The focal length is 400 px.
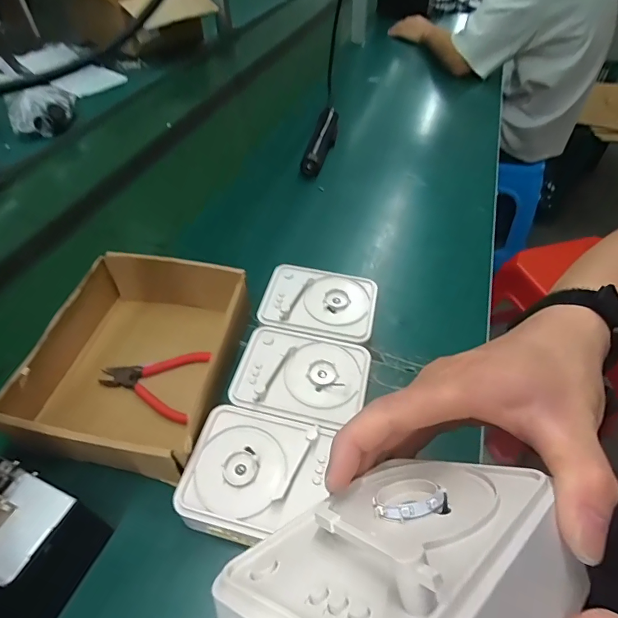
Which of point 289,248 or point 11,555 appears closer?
point 11,555

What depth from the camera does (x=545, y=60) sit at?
103.0 centimetres

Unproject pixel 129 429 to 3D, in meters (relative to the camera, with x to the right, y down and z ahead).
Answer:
(-0.176, 0.118, 0.393)

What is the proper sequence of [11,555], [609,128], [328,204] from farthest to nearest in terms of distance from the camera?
[609,128] > [328,204] > [11,555]

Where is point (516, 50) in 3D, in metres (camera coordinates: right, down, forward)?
(0.530, -0.660, 1.023)

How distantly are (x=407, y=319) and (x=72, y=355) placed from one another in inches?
15.23

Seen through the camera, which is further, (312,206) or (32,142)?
(32,142)

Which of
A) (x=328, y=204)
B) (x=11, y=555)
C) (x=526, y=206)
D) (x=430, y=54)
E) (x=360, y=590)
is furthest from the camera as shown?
(x=526, y=206)

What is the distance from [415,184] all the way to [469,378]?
0.558 metres

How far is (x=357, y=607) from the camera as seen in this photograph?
0.401 ft

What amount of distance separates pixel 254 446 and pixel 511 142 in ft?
4.131

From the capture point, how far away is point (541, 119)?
1.126 metres

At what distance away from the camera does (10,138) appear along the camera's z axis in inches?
31.70

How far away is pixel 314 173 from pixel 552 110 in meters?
0.837

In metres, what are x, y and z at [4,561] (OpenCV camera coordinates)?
(-0.192, 0.159, 0.252)

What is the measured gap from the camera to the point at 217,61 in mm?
1407

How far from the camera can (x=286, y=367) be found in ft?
1.308

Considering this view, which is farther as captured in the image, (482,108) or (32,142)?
(482,108)

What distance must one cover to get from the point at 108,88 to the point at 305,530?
115.5 centimetres

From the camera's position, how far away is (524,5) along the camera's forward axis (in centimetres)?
93.6

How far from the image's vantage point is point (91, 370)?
0.434m

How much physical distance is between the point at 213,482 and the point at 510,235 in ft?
4.654

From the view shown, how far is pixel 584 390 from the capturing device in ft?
0.624
